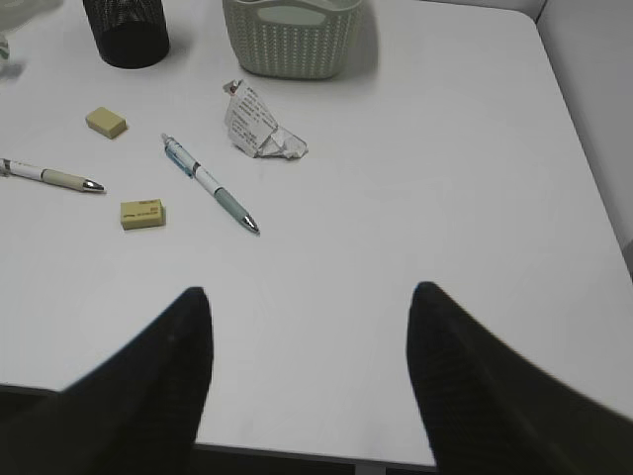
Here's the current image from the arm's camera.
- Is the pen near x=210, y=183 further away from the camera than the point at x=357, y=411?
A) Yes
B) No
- A
